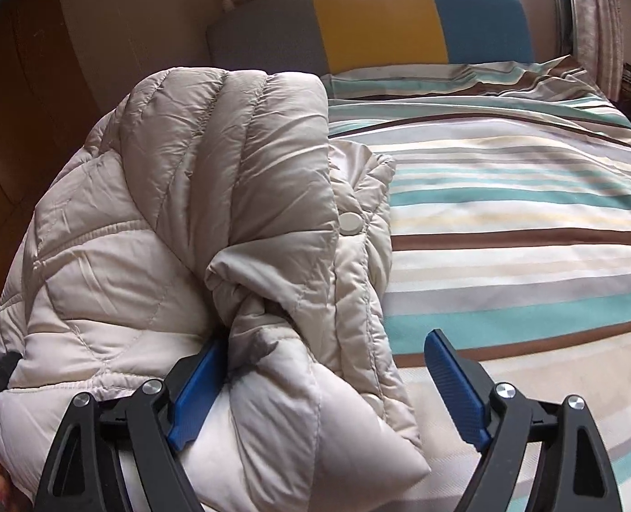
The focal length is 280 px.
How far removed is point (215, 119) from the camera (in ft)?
0.360

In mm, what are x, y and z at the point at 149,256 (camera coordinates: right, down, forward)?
(-69, 0, 102)

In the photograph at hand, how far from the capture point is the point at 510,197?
15.9 cm

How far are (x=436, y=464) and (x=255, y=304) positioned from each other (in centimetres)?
8.9

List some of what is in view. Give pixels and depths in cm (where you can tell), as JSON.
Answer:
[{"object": "duvet", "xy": [531, 211], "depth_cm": 14.5}, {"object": "headboard", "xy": [373, 31], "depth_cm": 61.7}, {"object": "round snap button", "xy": [351, 222]}, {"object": "jacket", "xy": [192, 211]}]

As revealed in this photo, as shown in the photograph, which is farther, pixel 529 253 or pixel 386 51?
pixel 386 51

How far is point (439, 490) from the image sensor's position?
0.065 meters

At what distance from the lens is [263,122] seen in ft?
0.336

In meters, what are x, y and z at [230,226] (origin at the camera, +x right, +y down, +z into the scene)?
(-0.031, -0.011, 0.098)

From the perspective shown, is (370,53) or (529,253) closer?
(529,253)

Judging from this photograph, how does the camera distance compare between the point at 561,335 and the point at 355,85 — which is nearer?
the point at 561,335

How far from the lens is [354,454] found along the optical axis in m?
0.060

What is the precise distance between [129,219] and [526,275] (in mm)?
199

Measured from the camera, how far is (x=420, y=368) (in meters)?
0.106

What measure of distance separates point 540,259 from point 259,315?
0.149 meters

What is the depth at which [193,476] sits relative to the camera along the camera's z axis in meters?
0.051

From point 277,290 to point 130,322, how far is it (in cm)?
6.6

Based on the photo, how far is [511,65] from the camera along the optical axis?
55.6 centimetres
